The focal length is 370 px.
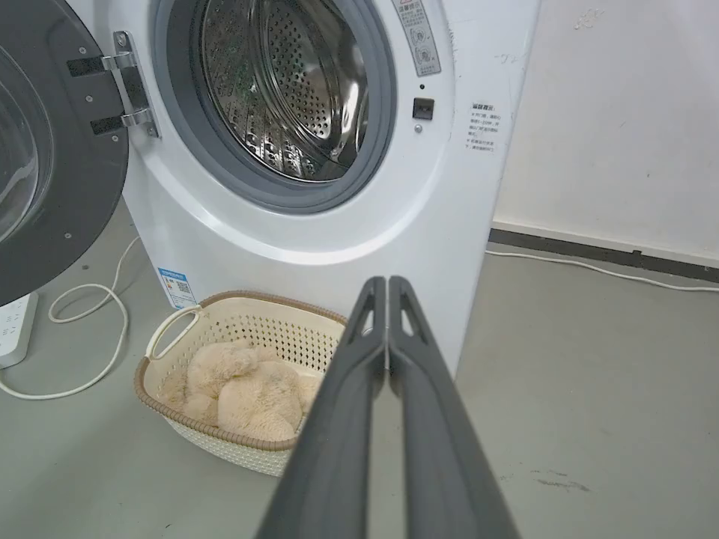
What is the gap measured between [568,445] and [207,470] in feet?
1.884

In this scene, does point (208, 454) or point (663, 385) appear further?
point (663, 385)

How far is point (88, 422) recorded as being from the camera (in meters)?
0.638

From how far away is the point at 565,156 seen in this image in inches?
32.94

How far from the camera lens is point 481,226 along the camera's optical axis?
0.432 meters

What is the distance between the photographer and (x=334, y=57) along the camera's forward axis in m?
0.738

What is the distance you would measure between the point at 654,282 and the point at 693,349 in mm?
218

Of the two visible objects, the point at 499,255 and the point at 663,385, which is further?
the point at 499,255

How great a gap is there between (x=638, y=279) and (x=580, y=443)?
531 millimetres

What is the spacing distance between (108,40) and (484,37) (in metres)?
0.490

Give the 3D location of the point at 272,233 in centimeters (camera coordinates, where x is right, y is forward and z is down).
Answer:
(-13.8, 59.3, -5.8)

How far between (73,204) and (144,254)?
1.829 feet

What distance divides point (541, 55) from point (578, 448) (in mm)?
763

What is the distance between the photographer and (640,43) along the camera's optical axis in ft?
2.190

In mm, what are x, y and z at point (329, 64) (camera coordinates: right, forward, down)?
(-60, 747, -422)

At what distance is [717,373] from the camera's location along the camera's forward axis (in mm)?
660

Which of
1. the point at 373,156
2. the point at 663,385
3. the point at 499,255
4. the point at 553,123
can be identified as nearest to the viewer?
the point at 373,156

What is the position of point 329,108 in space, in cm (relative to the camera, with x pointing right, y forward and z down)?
(-6.5, 80.0, -35.2)

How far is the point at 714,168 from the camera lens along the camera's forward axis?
0.735 metres

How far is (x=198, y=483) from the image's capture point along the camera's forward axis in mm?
554

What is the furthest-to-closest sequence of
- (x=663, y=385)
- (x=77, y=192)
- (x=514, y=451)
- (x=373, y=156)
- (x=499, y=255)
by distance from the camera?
(x=499, y=255) > (x=663, y=385) > (x=514, y=451) > (x=77, y=192) > (x=373, y=156)

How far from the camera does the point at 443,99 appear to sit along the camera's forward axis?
1.260ft

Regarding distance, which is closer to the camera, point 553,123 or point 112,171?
point 112,171
